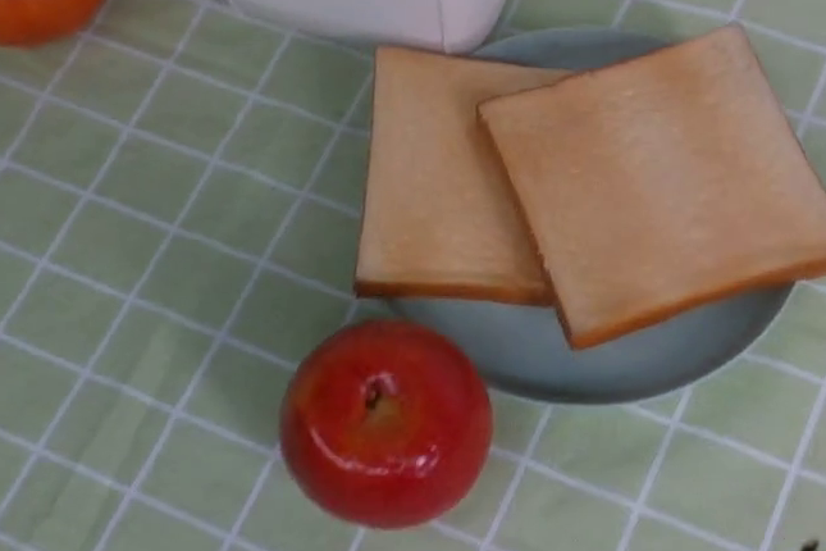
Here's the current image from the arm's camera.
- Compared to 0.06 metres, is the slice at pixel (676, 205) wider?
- Yes
